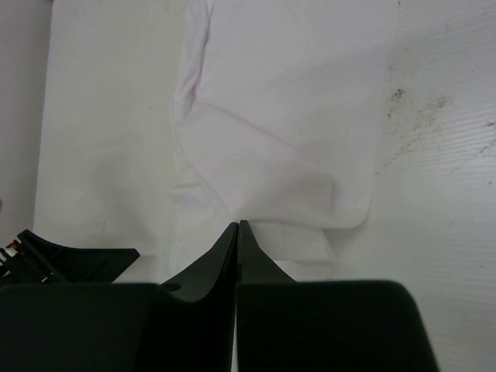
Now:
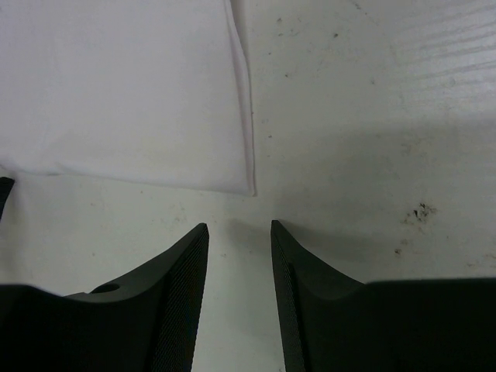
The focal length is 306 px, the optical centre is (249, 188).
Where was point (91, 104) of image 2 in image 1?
[204, 82]
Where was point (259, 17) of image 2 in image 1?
[322, 25]
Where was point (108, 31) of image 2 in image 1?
[228, 41]
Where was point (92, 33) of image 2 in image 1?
[216, 44]
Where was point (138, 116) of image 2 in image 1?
[240, 82]
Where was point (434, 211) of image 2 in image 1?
[404, 91]
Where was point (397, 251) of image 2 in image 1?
[388, 115]
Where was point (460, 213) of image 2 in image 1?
[415, 89]
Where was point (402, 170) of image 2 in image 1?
[389, 77]
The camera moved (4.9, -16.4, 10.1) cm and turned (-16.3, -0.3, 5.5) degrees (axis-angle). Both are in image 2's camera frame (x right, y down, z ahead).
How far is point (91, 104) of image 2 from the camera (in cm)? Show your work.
In image 1: (204, 82)
Lens distortion: small
With the camera's turn undone = (204, 82) rotated by (16.3, 0.3, -5.5) degrees = (183, -23)
Shift in y = -23 - 104 = -127 px
Pixels from centre = -23 - 188 = -211 px
Depth = (focal length * move down - pixels from centre * move ahead) / shift = (306 * (-16.4) - (-211) * 10.1) / (-127) = (-5018.4 - (-2131.1)) / (-127) = -2887.3 / (-127) = 22.7 cm
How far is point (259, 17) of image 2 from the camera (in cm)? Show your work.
In image 1: (322, 25)
Lens distortion: small
With the camera's turn undone = (322, 25) rotated by (16.3, 0.3, -5.5) degrees = (317, -120)
Shift in y = -120 - 17 = -137 px
Pixels from centre = -120 - 188 = -308 px
Depth = (focal length * move down - pixels from centre * move ahead) / shift = (306 * (-16.4) - (-308) * 10.1) / (-137) = (-5018.4 - (-3110.8)) / (-137) = -1907.6 / (-137) = 13.9 cm
